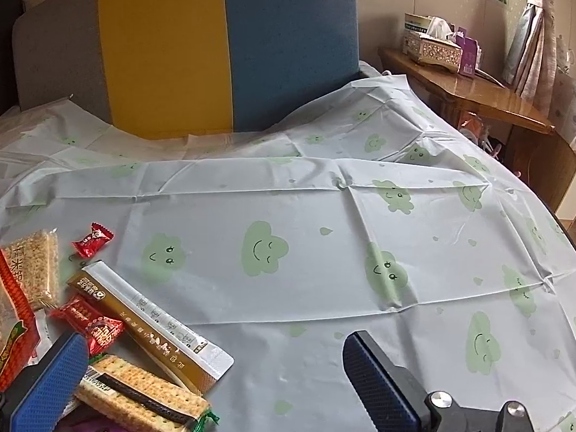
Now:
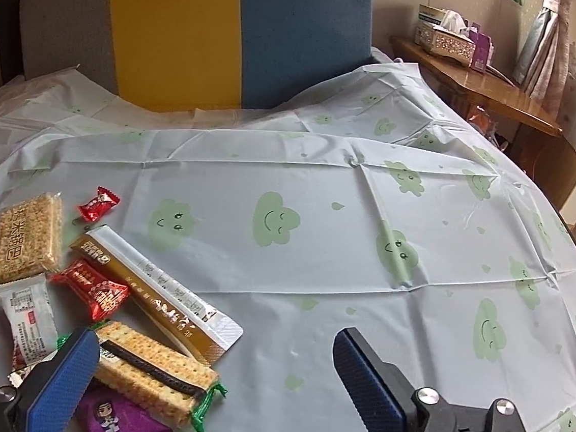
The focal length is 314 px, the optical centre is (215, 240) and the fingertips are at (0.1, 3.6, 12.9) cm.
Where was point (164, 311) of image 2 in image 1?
[157, 344]
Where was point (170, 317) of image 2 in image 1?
[163, 350]
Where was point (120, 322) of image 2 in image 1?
[116, 355]
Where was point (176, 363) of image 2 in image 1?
[169, 393]
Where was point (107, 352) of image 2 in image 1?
[103, 385]
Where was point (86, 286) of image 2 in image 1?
[83, 322]
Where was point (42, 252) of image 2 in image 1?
[40, 289]
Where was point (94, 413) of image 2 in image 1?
out of view
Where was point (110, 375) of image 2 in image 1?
[106, 406]
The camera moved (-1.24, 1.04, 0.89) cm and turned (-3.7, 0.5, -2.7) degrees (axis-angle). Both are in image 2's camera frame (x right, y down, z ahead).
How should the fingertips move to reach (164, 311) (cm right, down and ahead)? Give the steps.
Same point in image 1: (157, 344)
Lens distortion: too large to triangulate
Depth ≈ 22.2 cm
Right of the camera ≈ -3.7 cm
Down from the camera ≈ 5.2 cm
From the fingertips = (right, down, depth) - fingertips = (-3.7, 5.2, 22.2) - (0.1, 3.6, 12.9) = (-3.8, 1.6, 9.3) cm
Between the fingers? no
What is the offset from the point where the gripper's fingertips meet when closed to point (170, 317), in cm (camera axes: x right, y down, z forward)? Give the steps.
Same point in image 1: (163, 350)
Lens distortion: too large to triangulate
Depth ≈ 21.8 cm
Right of the camera ≈ -3.2 cm
Down from the camera ≈ 5.5 cm
From the fingertips = (right, down, depth) - fingertips = (-3.2, 5.5, 21.8) - (0.1, 3.6, 12.9) = (-3.3, 1.9, 8.9) cm
Between the fingers? no
